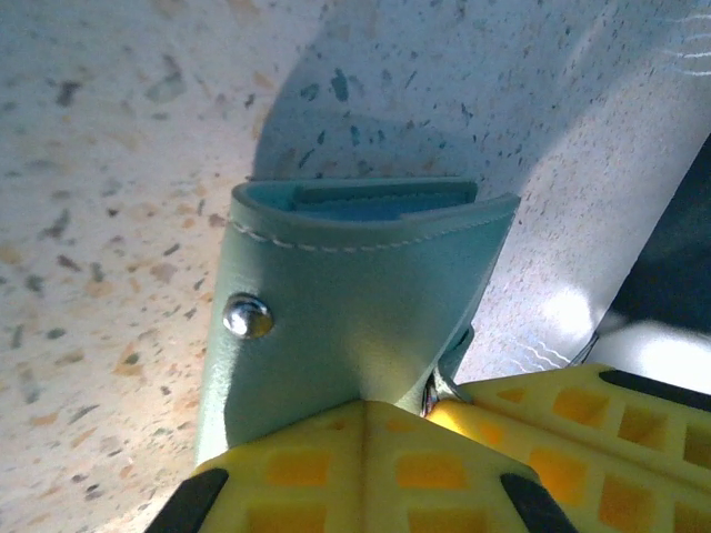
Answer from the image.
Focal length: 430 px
Estimate how far from the lens pixel x=287, y=305 is. Looks like 6.2 centimeters.
Can you tell how far the card holder at pixel x=356, y=300 is from the camera? It's 6.9 centimeters away.
Determine whether pixel x=218, y=473 is positioned at a distance of less than 4.3 centimeters from the camera. Yes or no? no
Guess how far the bare metal stud at pixel x=247, y=317 is from the lens. Estimated at 5.9 centimeters.
How far from the camera would you say pixel x=482, y=61 is? Close to 9.1 centimeters.
How far is pixel x=450, y=41 away from pixel x=623, y=482? My estimate is 8.8 centimeters.
